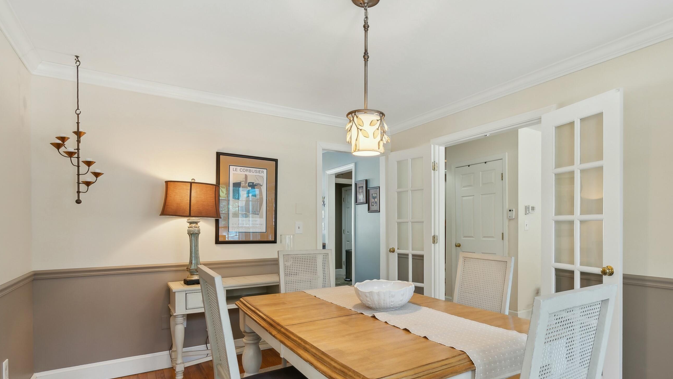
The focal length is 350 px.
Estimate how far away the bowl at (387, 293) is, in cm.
195.4
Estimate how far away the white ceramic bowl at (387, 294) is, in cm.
195.4
